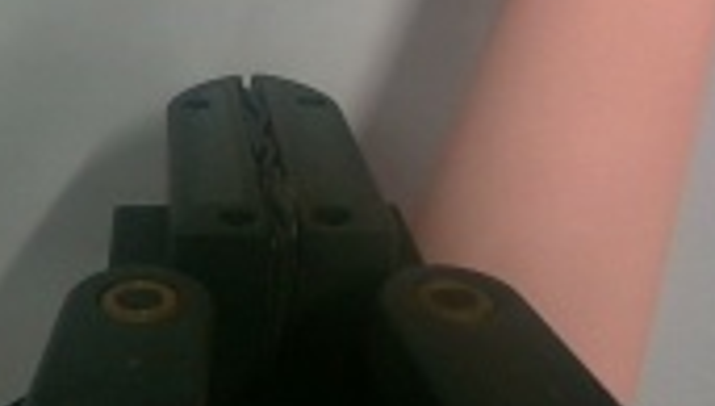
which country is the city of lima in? peru
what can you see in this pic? a dark gripper and a blurry pink shape
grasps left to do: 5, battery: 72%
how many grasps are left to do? there are 5 grasps left to do.
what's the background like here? it's a plain, pale grey surface with some soft shadows.
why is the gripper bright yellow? it's not, it's dark grey or black
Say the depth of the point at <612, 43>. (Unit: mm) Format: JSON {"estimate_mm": 98}
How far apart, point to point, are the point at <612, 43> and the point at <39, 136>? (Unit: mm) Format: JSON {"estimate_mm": 66}
